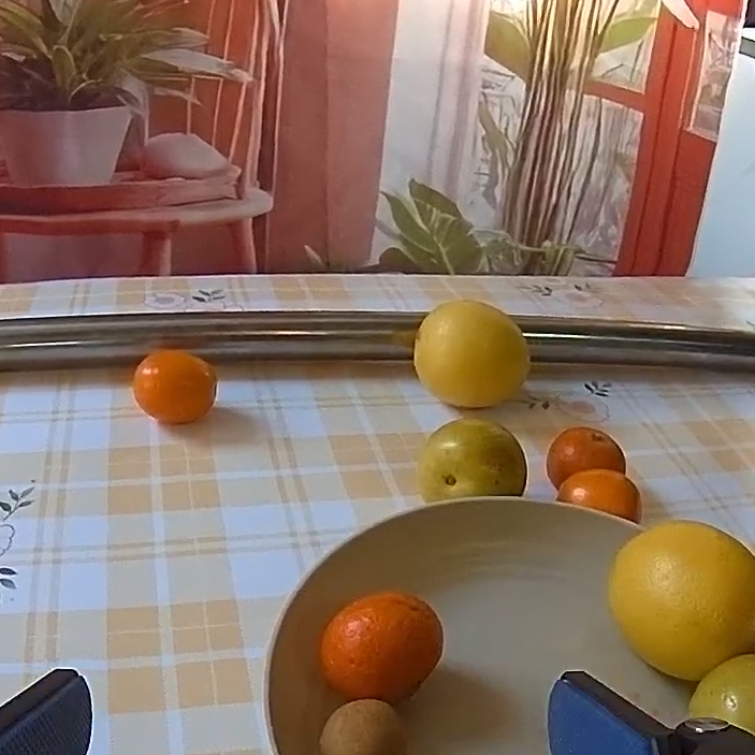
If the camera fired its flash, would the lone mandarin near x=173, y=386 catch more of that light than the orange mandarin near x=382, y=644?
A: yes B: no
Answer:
B
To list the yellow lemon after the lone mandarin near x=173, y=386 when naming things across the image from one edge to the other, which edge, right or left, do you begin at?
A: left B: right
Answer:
A
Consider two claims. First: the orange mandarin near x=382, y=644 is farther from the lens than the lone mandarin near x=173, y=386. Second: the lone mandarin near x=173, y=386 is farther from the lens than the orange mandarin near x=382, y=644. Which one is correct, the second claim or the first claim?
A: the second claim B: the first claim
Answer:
A
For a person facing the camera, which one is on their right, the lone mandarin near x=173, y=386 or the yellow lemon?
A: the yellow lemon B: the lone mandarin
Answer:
B
